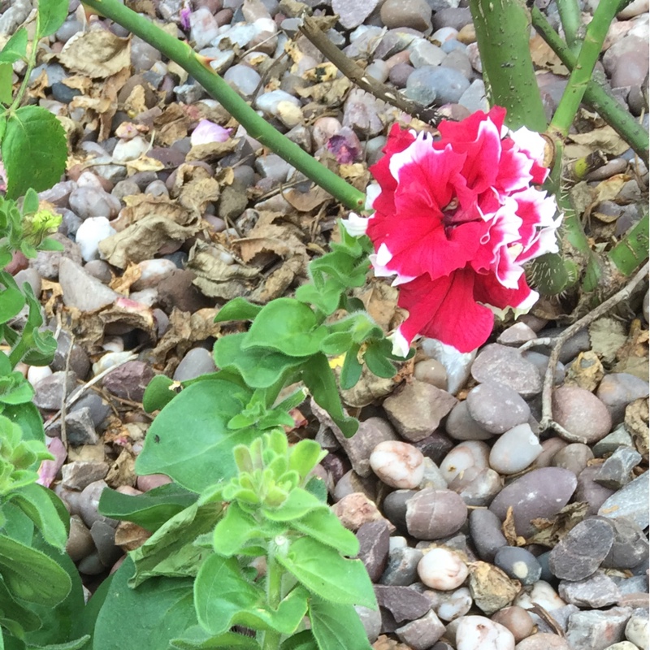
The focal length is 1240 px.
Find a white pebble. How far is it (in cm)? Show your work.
Pixel: (398, 464)
Endpoints: (373, 450), (422, 478)
Apparent span = √((422 - 373)² + (478 - 450)²) = 56 px
Physical span ≈ 2.4 cm
Depth = focal length · physical span / apparent span = 1240 · 2.4 / 56 = 53.1 cm
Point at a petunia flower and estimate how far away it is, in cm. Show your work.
Pixel: (459, 227)
Endpoints: (439, 339), (478, 112)
Apparent span = √((478 - 439)² + (339 - 112)²) = 230 px
Physical span ≈ 7.3 cm
Depth = focal length · physical span / apparent span = 1240 · 7.3 / 230 = 39.4 cm
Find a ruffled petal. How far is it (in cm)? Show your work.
Pixel: (445, 311)
Endpoints: (400, 295), (491, 327)
Apparent span = √((491 - 400)² + (327 - 295)²) = 96 px
Physical span ≈ 3.1 cm
Depth = focal length · physical span / apparent span = 1240 · 3.1 / 96 = 40.0 cm
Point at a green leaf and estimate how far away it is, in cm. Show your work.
Pixel: (202, 437)
Endpoints: (144, 474), (240, 387)
Apparent span = √((240 - 144)² + (474 - 387)²) = 130 px
Physical span ≈ 4.5 cm
Depth = focal length · physical span / apparent span = 1240 · 4.5 / 130 = 42.9 cm
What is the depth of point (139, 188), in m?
0.680
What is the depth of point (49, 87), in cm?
74.5
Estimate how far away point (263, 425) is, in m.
0.430
